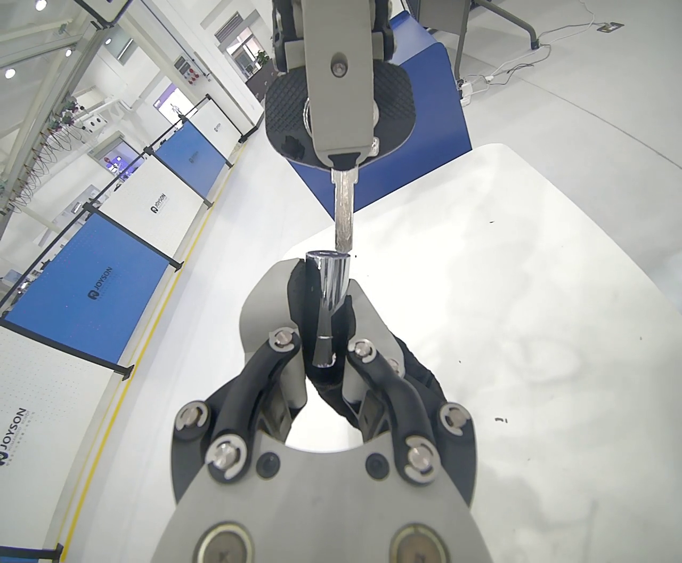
Work out how far the spot at (165, 344) is from the camera's viewpoint.
2.319 m
How far away does the spot at (223, 513) sit from the point where this was shot?
0.051 m
Check the photo: how much farther is the spot at (335, 166) than the spot at (423, 513)?
0.043 m
Taking depth into account, what's the distance between the spot at (215, 48) and the spot at (504, 233)?
6.609 m
Measure how far the spot at (423, 513) and the spot at (223, 513) are from each other.
0.042 m
From the camera, how far is the spot at (504, 233)?
0.395 m
